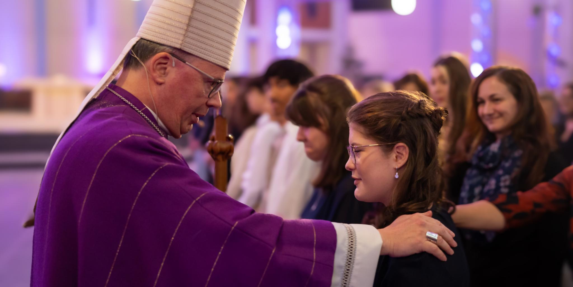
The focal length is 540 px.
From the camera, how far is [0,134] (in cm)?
1162

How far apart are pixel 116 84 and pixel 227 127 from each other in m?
0.47

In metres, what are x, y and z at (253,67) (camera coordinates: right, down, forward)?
(-1.02, -2.30, 16.28)

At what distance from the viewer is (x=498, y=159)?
247 centimetres

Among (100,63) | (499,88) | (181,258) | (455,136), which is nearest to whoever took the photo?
(181,258)

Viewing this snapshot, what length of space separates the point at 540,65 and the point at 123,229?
42.7 feet

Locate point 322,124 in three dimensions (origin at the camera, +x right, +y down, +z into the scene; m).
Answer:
(0.17, -0.09, 2.54)

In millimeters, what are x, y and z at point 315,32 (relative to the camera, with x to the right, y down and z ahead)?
(867, -3363, 16203)

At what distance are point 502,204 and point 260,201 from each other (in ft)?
7.08

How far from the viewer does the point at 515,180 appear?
2355mm

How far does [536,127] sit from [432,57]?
14.5 meters

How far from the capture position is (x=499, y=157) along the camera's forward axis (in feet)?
8.12

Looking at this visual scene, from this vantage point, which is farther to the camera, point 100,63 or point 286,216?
point 100,63

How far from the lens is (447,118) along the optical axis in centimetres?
343

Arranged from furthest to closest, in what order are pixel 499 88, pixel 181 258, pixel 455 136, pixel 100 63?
pixel 100 63, pixel 455 136, pixel 499 88, pixel 181 258

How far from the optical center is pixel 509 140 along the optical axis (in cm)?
249

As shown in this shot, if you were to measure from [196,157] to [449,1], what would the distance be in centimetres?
1274

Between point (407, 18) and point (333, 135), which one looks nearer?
point (333, 135)

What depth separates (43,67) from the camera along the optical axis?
15.5 metres

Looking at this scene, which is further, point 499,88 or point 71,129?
point 499,88

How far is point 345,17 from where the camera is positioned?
16141 mm

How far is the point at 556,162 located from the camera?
7.98 ft

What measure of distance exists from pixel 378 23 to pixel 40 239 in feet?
53.2
